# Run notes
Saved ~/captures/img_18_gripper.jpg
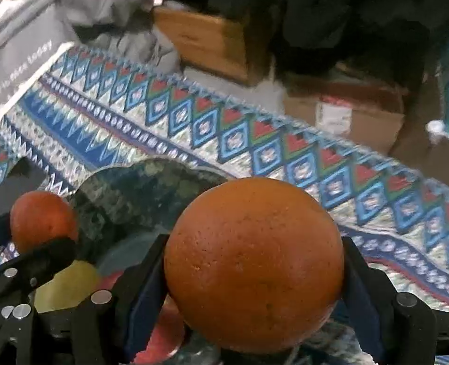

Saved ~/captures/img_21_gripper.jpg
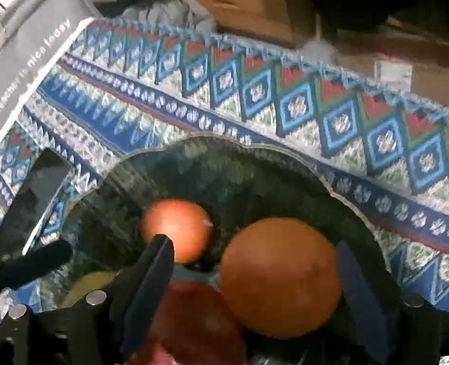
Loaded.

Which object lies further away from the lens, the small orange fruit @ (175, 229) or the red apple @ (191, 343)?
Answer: The small orange fruit.
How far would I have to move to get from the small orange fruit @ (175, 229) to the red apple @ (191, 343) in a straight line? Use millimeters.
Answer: 75 mm.
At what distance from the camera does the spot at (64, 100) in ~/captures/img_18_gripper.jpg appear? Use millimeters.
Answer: 376 mm.
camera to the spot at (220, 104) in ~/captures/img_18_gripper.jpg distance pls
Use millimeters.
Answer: 302 mm.
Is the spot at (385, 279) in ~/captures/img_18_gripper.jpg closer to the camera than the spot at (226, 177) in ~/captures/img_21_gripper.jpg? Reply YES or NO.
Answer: YES.
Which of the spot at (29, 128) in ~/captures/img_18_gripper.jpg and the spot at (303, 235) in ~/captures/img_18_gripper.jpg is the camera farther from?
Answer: The spot at (29, 128) in ~/captures/img_18_gripper.jpg.
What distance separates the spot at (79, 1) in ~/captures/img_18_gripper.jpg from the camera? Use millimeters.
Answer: 542 mm.
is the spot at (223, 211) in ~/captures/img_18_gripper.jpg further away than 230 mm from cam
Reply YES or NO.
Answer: NO.
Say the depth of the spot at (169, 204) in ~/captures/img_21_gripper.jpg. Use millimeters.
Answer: 189 mm.
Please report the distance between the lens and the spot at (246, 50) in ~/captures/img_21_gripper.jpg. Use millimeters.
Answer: 242 mm.
